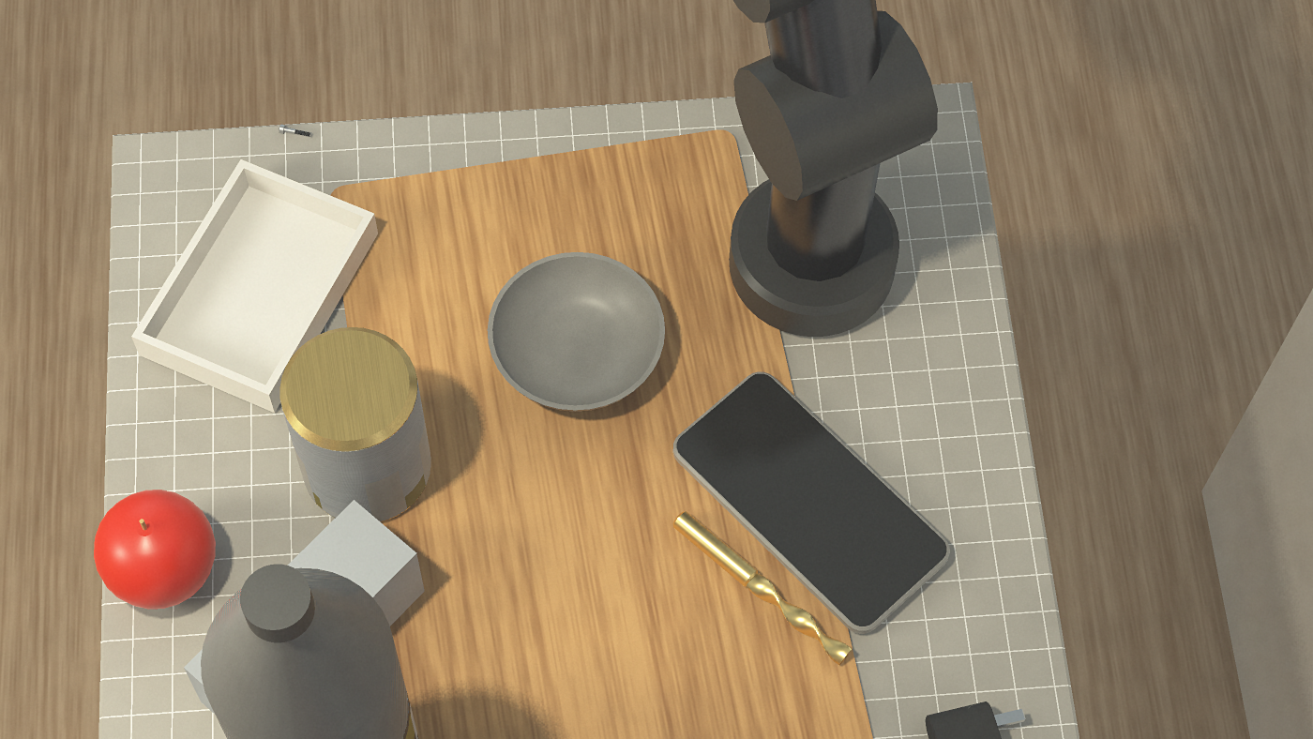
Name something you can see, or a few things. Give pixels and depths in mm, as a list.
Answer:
- can [356, 422]: 1277 mm

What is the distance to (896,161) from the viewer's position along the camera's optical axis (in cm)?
148.4

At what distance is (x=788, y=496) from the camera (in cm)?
137.2

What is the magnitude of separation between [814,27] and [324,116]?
1.207 m

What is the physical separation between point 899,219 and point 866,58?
238 millimetres

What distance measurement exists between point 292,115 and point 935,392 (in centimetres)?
110.5

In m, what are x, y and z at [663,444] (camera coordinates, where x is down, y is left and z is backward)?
(0.043, -0.004, -1.394)

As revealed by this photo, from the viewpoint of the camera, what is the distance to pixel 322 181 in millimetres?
1473

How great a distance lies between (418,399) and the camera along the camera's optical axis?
4.263 feet

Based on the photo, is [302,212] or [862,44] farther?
[302,212]

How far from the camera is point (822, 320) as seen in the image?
1403 mm

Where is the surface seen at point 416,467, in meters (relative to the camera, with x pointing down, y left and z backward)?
(0.055, 0.134, -1.341)

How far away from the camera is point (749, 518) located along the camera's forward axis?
1.366 metres

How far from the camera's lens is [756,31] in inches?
94.60

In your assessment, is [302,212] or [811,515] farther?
[302,212]

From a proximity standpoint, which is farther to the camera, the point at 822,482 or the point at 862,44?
the point at 822,482

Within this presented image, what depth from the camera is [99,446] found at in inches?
86.33

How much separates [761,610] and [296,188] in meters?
0.379
